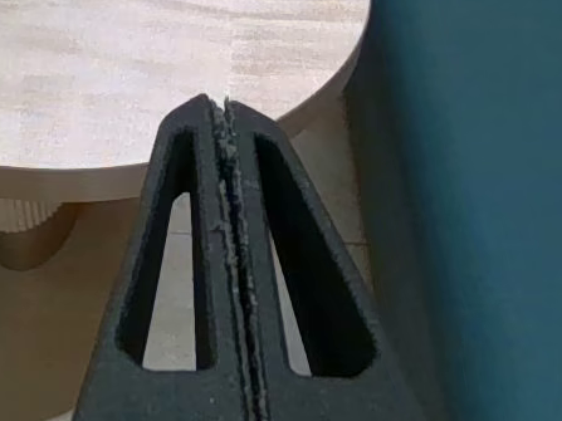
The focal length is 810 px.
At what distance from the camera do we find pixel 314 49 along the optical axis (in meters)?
0.38

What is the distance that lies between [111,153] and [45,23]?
3.59 inches

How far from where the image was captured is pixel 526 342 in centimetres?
65.4

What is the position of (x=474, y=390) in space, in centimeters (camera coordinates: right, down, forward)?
(14.0, 13.4, 64.6)

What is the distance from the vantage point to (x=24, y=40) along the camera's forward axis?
14.04 inches

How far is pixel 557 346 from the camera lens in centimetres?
65.6

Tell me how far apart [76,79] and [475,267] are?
446 mm

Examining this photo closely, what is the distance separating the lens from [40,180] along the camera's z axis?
31.3 centimetres

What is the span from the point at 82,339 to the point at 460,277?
554 millimetres

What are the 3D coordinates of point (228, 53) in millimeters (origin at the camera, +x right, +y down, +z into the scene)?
(-25, -72, 367)

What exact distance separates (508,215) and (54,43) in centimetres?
48.5

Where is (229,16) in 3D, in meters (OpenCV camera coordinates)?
(-0.026, -0.093, 0.386)

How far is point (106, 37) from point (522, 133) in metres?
0.54

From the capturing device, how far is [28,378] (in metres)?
1.00

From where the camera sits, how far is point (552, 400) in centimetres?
62.3

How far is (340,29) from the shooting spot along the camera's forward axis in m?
0.39

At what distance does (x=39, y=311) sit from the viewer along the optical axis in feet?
3.49
